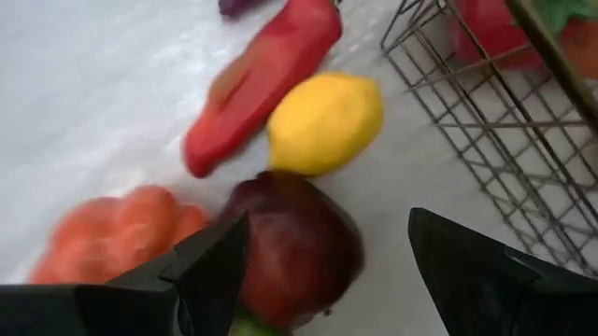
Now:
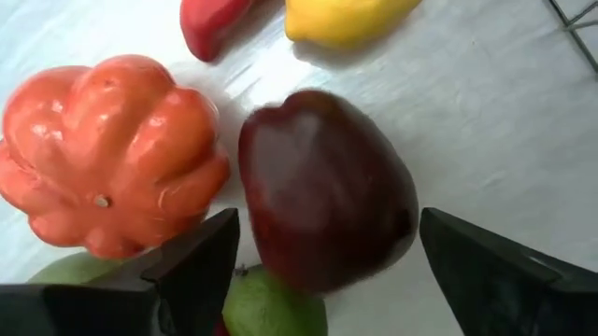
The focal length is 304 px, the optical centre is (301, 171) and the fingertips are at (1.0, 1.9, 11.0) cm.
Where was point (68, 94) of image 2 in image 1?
[107, 220]
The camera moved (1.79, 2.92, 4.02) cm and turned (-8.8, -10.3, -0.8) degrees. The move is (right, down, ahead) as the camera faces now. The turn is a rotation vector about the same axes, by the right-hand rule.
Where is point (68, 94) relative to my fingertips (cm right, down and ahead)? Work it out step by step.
Same point in image 1: (107, 220)
Lens distortion: small
Without the rotation = (107, 220) rotated by (8.8, 10.3, 0.8) degrees = (178, 168)
Disparity in x = 178 - 68 = 110 px
Pixels from centre = 178 - 301 = -123 px
Depth = (focal length * move right - pixels from centre * move ahead) / disparity = (304 * 1.79 - (-123) * 4.02) / 110 = (544.16 - (-494.46)) / 110 = 1038.62 / 110 = 9.4 cm
Right of the camera ~ -7.4 cm
Down from the camera ~ -2.4 cm
From the fingertips = (right, down, depth) - fingertips = (-7.4, -2.4, 9.4) - (1.0, 1.9, 11.0) = (-8.4, -4.3, -1.6) cm
Between the fingers? no
